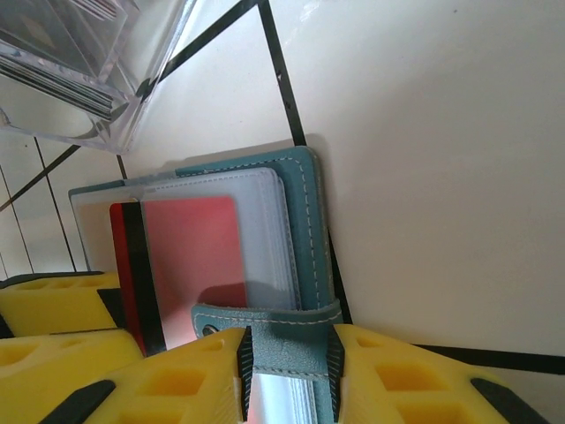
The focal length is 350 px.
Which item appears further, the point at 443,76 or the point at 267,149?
the point at 267,149

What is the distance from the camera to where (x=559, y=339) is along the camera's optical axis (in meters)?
0.067

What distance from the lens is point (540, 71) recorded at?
2.37 inches

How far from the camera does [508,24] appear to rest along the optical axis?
0.203 ft

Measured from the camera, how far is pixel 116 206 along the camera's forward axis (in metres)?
0.126

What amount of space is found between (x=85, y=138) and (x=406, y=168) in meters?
0.163

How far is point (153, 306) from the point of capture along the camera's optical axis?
12.9 cm

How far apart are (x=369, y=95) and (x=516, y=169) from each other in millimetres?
34

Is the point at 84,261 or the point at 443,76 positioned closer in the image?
the point at 443,76

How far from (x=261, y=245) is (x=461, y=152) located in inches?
2.17

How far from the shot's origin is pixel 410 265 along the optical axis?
0.083 m

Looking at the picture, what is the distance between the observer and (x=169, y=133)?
131mm

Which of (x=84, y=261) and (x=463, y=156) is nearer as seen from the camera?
(x=463, y=156)

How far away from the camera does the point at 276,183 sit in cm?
9.4

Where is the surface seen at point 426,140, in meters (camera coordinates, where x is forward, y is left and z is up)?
(0.075, -0.031, 0.016)

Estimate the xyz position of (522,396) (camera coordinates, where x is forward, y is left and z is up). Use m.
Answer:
(0.073, -0.051, -0.038)

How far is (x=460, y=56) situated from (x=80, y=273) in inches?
6.50
